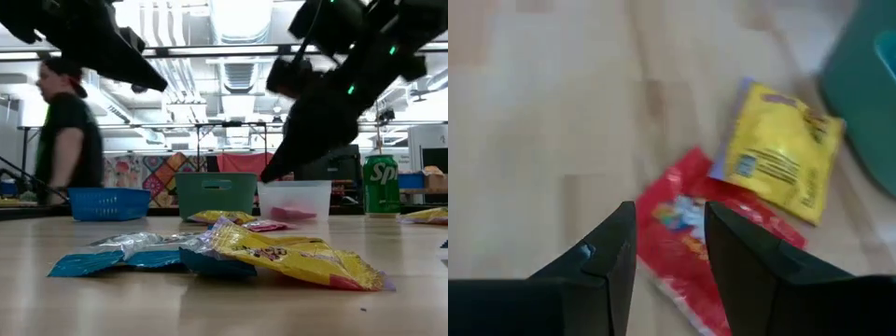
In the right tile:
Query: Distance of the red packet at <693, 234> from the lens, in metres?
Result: Somewhere near 0.159 metres.
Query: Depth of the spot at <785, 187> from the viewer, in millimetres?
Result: Depth: 170 millimetres.
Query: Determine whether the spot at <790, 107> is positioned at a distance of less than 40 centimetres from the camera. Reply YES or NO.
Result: YES.
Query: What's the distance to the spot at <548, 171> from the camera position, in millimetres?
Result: 163 millimetres, roughly.
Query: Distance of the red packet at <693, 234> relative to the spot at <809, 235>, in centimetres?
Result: Close to 6.9 centimetres.
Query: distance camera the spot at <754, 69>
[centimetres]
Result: 22.5 centimetres.
